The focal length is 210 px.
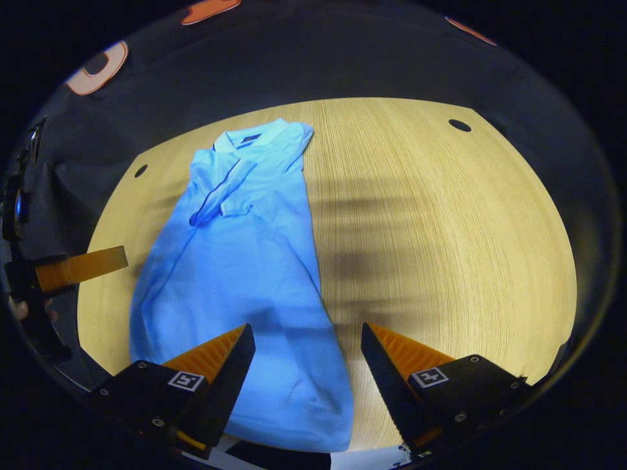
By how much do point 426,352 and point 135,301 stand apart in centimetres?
33.8

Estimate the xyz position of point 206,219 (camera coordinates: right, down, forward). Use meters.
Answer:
(-0.145, -0.025, 0.258)

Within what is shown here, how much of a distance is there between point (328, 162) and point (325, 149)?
3.9 cm

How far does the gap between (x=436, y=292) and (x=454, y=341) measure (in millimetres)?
65

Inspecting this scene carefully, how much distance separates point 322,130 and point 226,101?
0.952 feet

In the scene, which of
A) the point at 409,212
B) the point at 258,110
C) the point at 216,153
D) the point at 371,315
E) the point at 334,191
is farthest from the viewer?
the point at 258,110

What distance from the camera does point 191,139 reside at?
0.437m

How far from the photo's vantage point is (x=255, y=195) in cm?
27.1

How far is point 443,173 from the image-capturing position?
0.254 meters

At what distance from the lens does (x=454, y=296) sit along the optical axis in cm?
17.3

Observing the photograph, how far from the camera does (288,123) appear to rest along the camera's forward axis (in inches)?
13.94

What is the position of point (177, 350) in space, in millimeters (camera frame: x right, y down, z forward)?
(-160, 155, 173)

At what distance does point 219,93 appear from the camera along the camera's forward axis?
0.358 m

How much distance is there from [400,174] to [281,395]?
1.097 feet

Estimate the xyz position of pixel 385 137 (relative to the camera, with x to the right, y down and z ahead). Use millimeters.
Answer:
(126, -190, 310)

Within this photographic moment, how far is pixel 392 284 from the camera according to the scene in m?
0.194

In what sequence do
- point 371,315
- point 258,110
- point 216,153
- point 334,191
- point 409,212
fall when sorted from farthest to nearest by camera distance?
point 258,110 > point 216,153 > point 334,191 > point 409,212 > point 371,315

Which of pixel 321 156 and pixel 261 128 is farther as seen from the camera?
pixel 261 128

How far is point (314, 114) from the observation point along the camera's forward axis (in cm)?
38.2

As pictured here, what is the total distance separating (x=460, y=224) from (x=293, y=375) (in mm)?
266

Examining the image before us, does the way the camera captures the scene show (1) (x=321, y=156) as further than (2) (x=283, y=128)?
No

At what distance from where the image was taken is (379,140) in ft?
1.006

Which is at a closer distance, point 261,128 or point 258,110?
point 261,128
